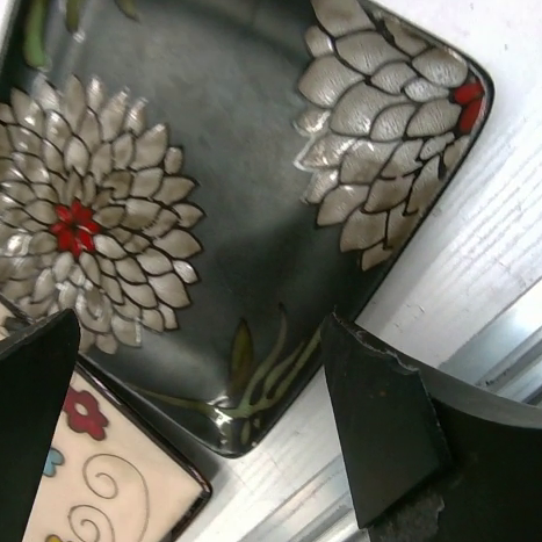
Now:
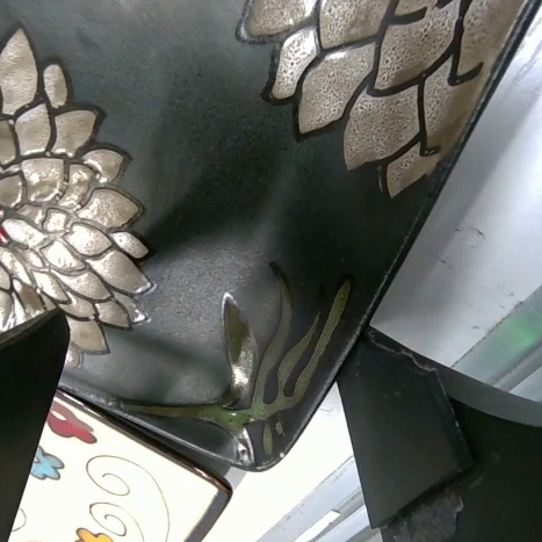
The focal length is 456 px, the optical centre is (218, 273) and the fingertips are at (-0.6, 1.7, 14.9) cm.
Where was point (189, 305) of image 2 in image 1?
[213, 322]
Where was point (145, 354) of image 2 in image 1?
[168, 354]
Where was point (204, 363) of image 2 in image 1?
[211, 368]
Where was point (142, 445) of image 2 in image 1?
[148, 438]
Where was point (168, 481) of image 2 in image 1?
[158, 480]
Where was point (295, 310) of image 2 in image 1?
[288, 337]
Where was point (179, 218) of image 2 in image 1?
[225, 260]
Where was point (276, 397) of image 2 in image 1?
[259, 400]
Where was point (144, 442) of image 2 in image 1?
[151, 435]
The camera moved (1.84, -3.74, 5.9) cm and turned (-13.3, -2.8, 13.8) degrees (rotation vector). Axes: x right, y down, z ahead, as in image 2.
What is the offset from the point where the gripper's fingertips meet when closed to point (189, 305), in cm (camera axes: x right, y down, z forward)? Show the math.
Same point in image 1: (213, 322)
Lens distortion: small
With the camera's turn undone = (213, 322) rotated by (13.3, 2.8, -13.8) degrees = (234, 214)
Shift in y = 214 - 305 = -91 px
Pixels from centre = 214 - 273 = -59 px
Depth = (focal length * move down - pixels from centre * move ahead) / shift = (456 * (-3.74) - (-59) * 5.9) / (-91) = (-1705.44 - (-348.1)) / (-91) = -1357.34 / (-91) = 14.9 cm
Right of the camera = (x - centre x) * depth / focal length = (189 - 218) * 14.9 / 456 = -0.9 cm
Down from the camera = (y - centre y) * depth / focal length = (305 - 273) * 14.9 / 456 = 1.0 cm
Offset = (right, down, depth) - fingertips = (-0.9, 1.0, 14.9) - (-0.6, 1.7, 14.9) = (-0.3, -0.7, 0.0) cm
Would the fingertips close on that exact spot? yes
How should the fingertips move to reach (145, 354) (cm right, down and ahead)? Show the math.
Same point in image 1: (168, 354)
Lens distortion: small
With the camera's turn undone = (168, 354) rotated by (13.3, 2.8, -13.8) degrees = (199, 255)
Shift in y = 255 - 354 = -99 px
Pixels from centre = 255 - 273 = -18 px
Depth = (focal length * move down - pixels from centre * move ahead) / shift = (456 * (-3.74) - (-18) * 5.9) / (-99) = (-1705.44 - (-106.2)) / (-99) = -1599.24 / (-99) = 16.2 cm
Right of the camera = (x - centre x) * depth / focal length = (145 - 218) * 16.2 / 456 = -2.6 cm
Down from the camera = (y - centre y) * depth / focal length = (354 - 273) * 16.2 / 456 = 2.9 cm
Offset = (right, down, depth) - fingertips = (-2.6, 2.9, 16.2) - (-0.6, 1.7, 14.9) = (-2.0, 1.2, 1.3) cm
Would the fingertips close on that exact spot? maybe
